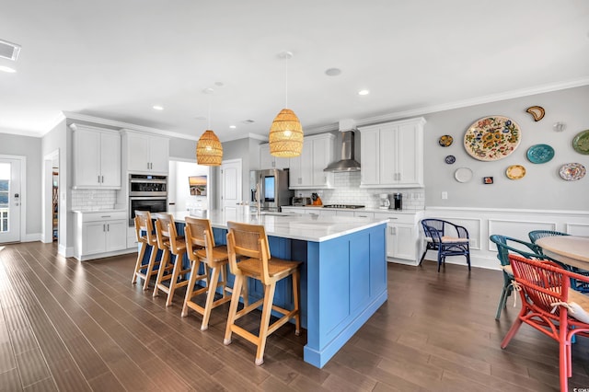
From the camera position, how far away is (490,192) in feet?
13.7

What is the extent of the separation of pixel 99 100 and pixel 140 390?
439cm

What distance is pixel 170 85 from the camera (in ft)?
12.1

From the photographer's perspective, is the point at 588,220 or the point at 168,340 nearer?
the point at 168,340

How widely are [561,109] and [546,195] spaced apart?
122 centimetres

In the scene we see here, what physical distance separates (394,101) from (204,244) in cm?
370

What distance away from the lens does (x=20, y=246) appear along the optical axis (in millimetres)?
6035

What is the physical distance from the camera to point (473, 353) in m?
1.98

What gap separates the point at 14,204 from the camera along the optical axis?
20.9 ft

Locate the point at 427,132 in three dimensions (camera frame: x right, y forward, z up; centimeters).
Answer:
(236, 468, 112)

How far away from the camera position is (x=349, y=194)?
568cm

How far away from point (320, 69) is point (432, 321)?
299 centimetres

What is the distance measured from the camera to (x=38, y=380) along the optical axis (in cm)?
172

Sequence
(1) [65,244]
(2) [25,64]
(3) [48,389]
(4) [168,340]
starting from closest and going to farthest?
(3) [48,389] → (4) [168,340] → (2) [25,64] → (1) [65,244]

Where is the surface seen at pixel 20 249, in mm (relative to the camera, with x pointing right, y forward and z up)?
(-5868, 5648, -1154)

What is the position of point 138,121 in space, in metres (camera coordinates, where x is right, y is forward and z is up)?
(-3.23, 5.46, 1.55)

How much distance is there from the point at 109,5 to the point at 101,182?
400 cm

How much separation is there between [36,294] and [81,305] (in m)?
0.85

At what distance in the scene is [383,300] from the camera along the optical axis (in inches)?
113

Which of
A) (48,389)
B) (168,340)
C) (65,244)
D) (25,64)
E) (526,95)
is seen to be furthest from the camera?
(65,244)

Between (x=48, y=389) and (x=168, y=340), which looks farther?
(x=168, y=340)

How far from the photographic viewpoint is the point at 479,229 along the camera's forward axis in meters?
4.24

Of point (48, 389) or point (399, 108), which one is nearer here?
point (48, 389)
